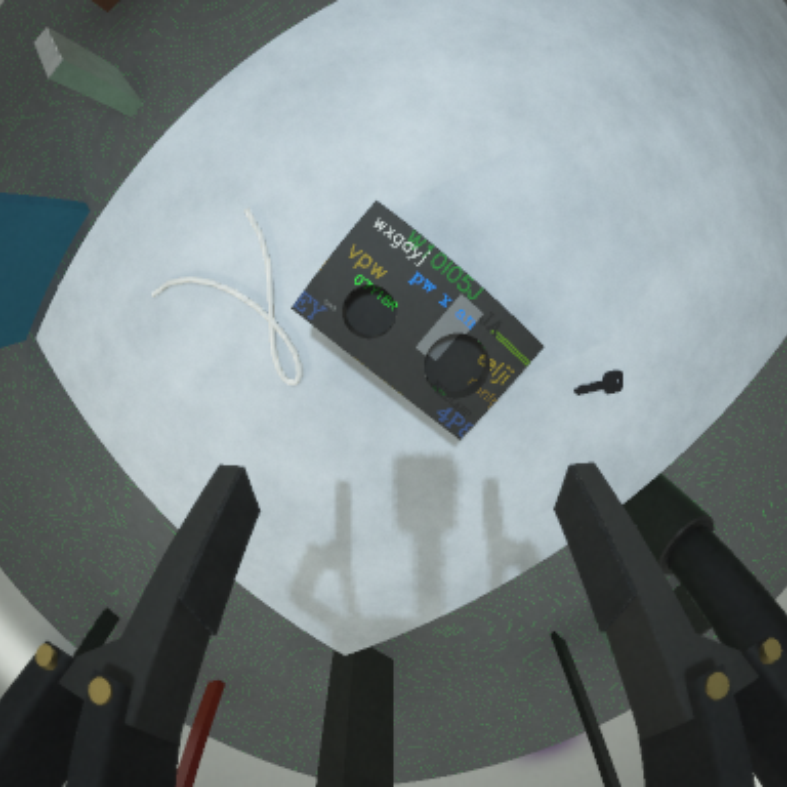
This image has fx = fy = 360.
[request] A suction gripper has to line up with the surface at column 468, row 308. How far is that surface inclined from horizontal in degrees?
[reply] Approximately 0 degrees.
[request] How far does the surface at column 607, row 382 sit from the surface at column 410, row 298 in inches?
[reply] Approximately 7 inches.
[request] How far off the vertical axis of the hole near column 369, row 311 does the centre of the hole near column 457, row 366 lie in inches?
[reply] Approximately 2 inches.
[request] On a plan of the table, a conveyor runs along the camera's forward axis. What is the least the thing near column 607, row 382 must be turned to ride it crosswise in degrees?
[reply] Approximately 12 degrees.
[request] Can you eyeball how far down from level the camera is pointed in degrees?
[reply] Approximately 72 degrees.
